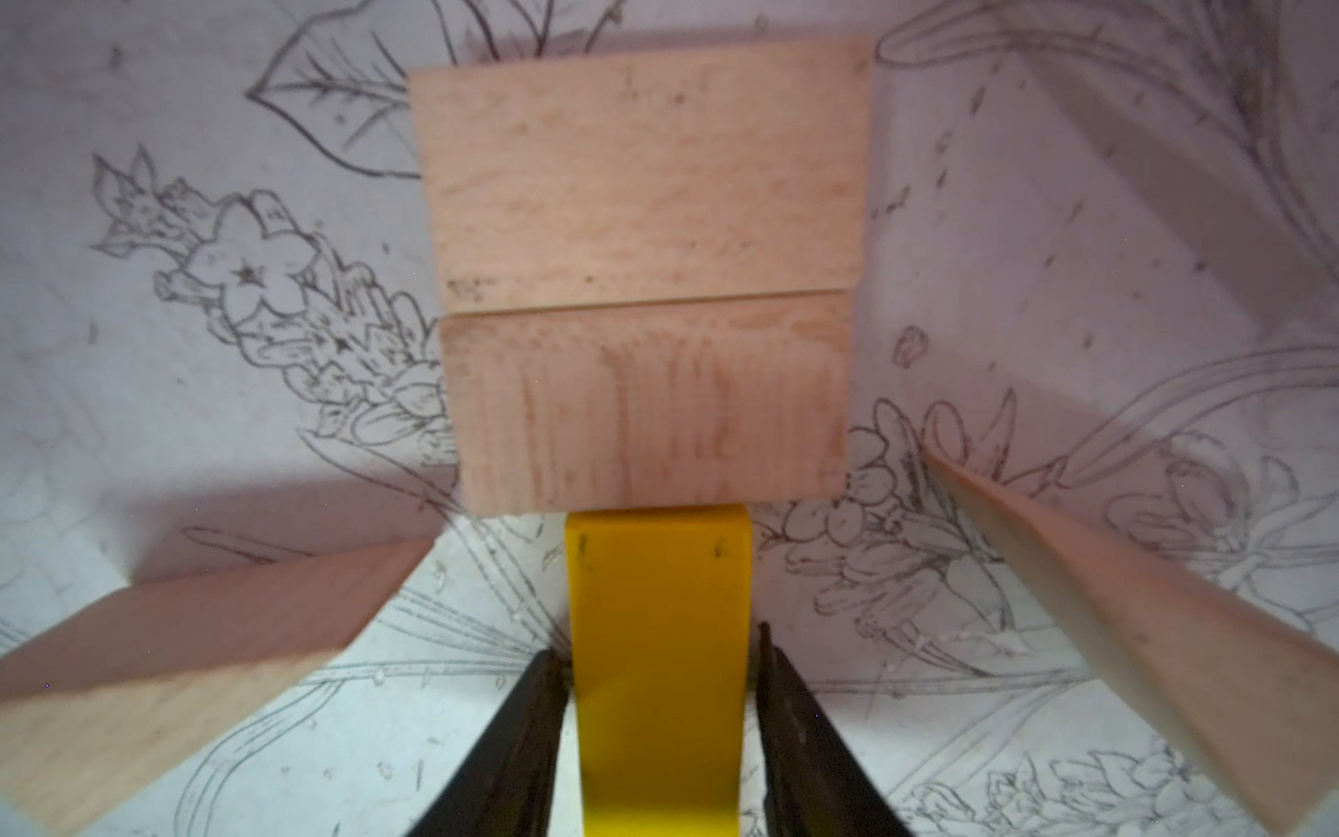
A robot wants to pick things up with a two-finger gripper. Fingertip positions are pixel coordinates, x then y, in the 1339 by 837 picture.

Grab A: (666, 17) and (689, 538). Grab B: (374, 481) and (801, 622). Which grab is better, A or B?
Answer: A

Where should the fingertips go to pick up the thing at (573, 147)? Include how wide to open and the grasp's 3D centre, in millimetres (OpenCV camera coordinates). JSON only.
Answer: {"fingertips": [[402, 317], [905, 306]], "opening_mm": 82, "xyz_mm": [-1, -15, 77]}

